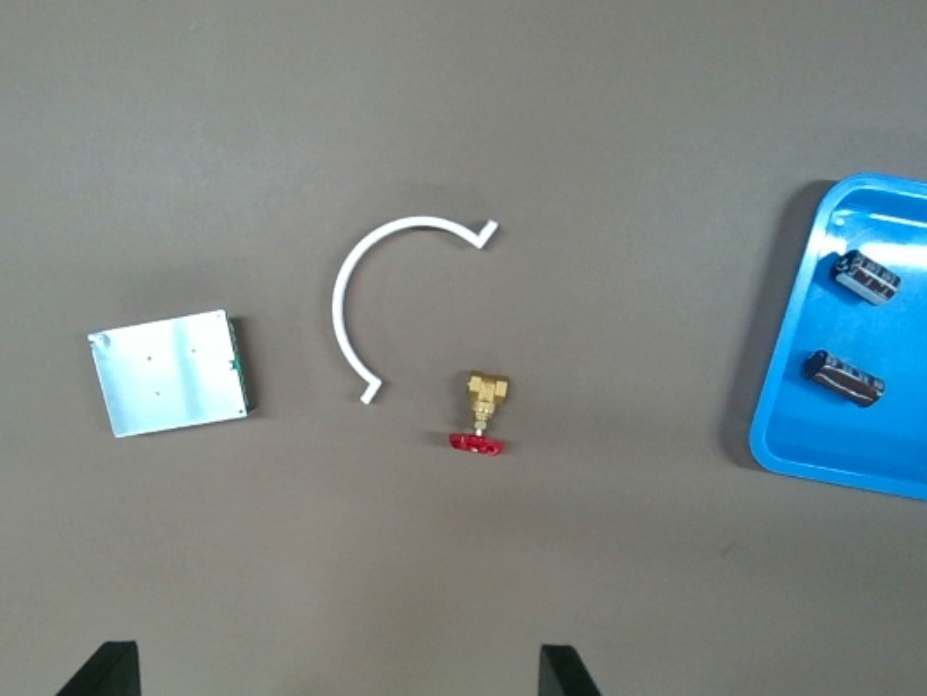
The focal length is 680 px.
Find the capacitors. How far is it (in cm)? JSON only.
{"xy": [868, 275], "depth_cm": 57.6}
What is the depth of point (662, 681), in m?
0.700
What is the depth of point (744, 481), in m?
0.651
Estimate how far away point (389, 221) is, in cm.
61.4
